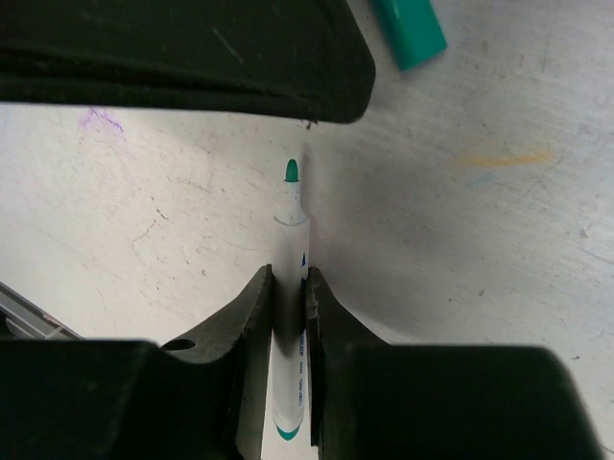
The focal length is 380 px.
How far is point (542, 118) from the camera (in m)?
0.092
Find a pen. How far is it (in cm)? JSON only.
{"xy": [290, 288], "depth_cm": 13.0}
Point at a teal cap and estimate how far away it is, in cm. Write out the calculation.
Location: (408, 34)
Opposite edges: (385, 36), (435, 15)
Size in the image = sqrt((435 - 385)^2 + (36 - 15)^2) = 54 px
Real size ≈ 1.2 cm
Distance = focal length * real size / size in the image = 380 * 1.2 / 54 = 8.4 cm
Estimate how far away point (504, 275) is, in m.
0.116
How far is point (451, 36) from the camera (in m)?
0.093
